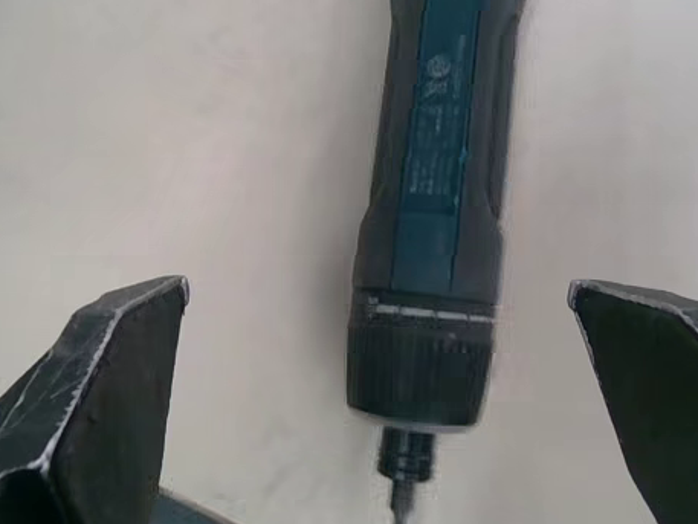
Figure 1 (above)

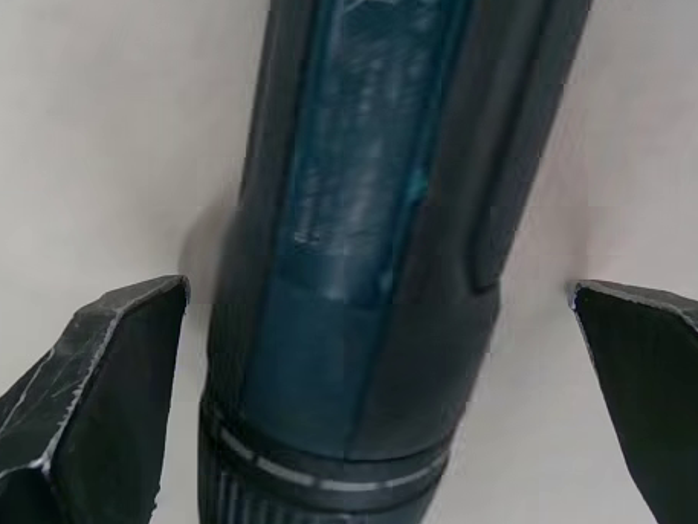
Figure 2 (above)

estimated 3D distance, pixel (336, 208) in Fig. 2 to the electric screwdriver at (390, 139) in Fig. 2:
1 cm
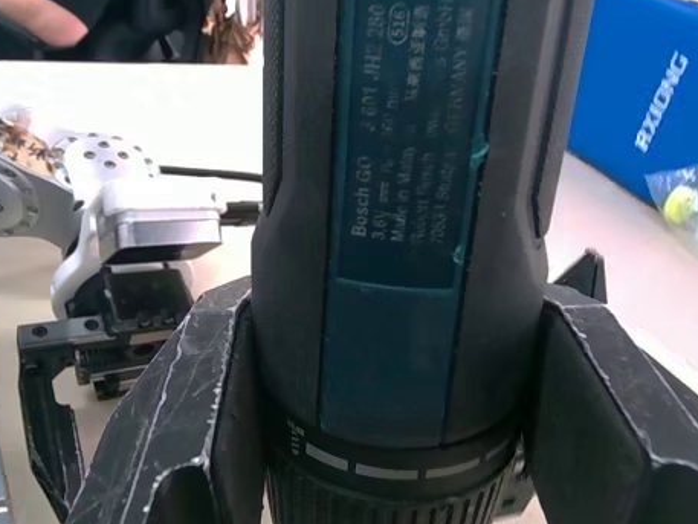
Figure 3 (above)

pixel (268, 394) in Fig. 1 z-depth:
18 cm
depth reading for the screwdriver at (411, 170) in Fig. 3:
6 cm
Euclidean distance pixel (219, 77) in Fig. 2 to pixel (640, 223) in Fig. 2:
7 cm
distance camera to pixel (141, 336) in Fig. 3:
25 cm
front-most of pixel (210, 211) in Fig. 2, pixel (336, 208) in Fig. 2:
Pixel (336, 208) in Fig. 2
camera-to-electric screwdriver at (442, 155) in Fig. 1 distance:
15 cm
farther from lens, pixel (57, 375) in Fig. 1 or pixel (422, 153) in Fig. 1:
Pixel (422, 153) in Fig. 1
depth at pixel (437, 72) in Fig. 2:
6 cm
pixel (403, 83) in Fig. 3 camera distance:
6 cm
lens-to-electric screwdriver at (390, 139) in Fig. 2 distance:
6 cm
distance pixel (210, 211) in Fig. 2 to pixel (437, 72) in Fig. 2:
5 cm
